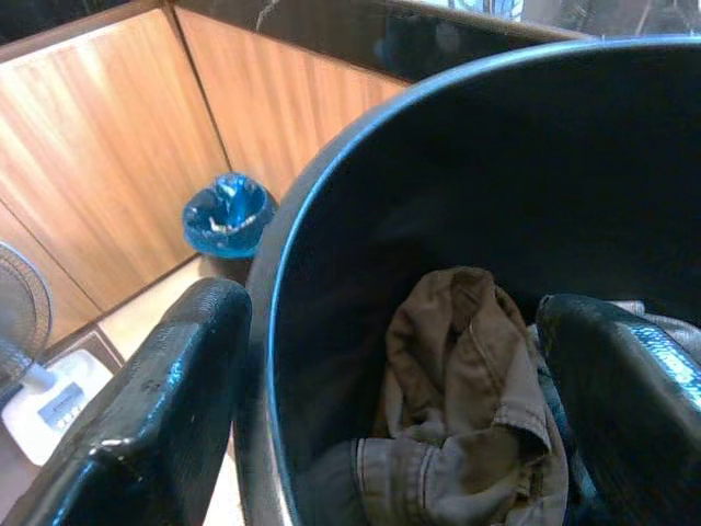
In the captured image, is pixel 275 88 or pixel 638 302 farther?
pixel 275 88

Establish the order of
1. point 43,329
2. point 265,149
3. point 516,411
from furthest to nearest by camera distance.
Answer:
point 265,149
point 43,329
point 516,411

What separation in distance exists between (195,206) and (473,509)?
41.13 inches

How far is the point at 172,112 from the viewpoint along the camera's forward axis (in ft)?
3.217

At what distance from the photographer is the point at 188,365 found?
6.8 centimetres

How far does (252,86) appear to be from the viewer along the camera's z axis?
0.907 metres

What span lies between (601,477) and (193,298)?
80 millimetres

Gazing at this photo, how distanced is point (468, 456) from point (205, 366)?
15.6 cm

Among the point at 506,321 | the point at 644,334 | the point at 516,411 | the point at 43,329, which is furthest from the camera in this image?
the point at 43,329

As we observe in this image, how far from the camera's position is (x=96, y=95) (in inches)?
34.12

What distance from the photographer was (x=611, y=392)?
73 millimetres

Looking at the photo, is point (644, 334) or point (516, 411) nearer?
point (644, 334)

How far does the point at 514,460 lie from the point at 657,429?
0.144m

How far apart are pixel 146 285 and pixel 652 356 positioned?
49.27 inches

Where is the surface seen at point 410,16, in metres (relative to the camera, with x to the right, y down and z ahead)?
(0.066, -0.293, 0.518)

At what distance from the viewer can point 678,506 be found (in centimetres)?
6.3

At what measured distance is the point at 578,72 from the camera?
185 millimetres

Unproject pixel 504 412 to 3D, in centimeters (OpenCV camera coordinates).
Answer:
(6.3, 6.2, 18.3)

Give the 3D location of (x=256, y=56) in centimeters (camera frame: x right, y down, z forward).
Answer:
(-18.5, -39.5, 83.4)

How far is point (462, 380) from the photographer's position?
0.722 feet

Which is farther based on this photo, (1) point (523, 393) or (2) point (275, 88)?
(2) point (275, 88)

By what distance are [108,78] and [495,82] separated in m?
0.925

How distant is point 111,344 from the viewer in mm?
1030
